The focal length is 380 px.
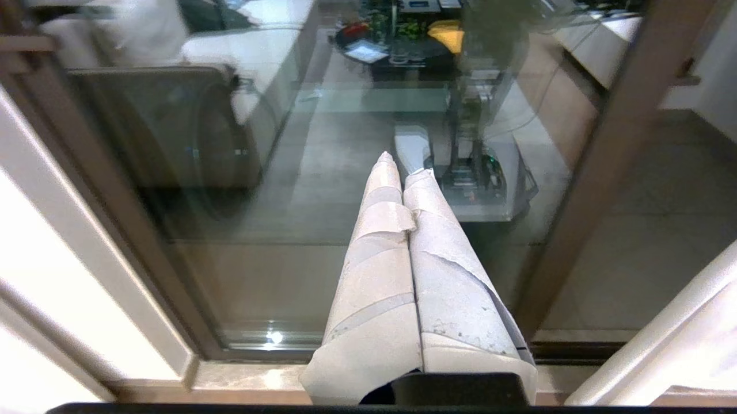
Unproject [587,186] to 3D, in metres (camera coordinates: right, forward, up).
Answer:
(0.412, 0.697, 0.061)

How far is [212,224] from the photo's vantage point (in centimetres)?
76.4

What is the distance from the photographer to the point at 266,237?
31.31 inches

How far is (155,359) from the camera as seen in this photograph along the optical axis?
102.1 centimetres

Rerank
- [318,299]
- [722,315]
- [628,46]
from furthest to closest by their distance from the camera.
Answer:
[318,299], [722,315], [628,46]

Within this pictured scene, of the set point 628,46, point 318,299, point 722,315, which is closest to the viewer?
point 628,46

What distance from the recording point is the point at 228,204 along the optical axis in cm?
73.5

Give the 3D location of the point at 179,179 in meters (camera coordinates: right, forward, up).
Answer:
(-0.358, 0.693, 0.073)

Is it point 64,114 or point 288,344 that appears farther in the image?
point 288,344

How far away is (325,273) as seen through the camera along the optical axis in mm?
886

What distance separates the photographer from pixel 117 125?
0.601 metres

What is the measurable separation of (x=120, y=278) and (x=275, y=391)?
57.8 cm

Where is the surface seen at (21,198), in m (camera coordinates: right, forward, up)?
(-0.565, 0.591, 0.033)

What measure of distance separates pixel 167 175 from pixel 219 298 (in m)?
0.420

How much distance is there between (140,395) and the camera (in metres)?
1.104

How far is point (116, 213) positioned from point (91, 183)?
0.084 m

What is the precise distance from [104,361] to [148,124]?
2.513ft

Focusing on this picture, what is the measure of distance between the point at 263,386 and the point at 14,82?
3.129 ft

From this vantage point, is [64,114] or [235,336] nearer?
[64,114]

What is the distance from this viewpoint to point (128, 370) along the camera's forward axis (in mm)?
1056

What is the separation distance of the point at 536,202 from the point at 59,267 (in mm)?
954

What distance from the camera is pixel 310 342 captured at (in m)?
1.167

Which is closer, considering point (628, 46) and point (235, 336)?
point (628, 46)
